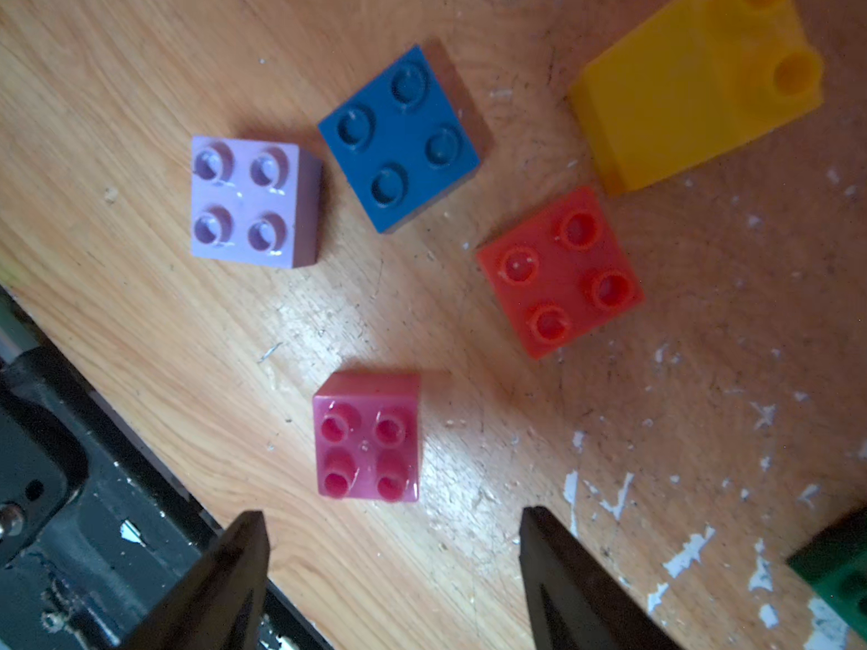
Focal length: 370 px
### am I lined up on the pink brick to within 0.9 inches
Yes

